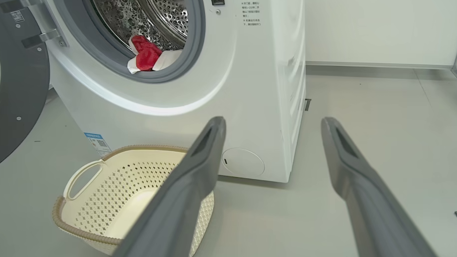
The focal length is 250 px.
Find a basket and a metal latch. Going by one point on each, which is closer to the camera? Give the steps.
Basket: at (96, 214), depth ≈ 54.6 cm
Metal latch: at (36, 0), depth ≈ 47.2 cm
Depths: 47.2 < 54.6
Closer: metal latch
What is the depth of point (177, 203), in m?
0.073
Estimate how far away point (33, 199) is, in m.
0.691
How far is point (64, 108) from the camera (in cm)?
111.7
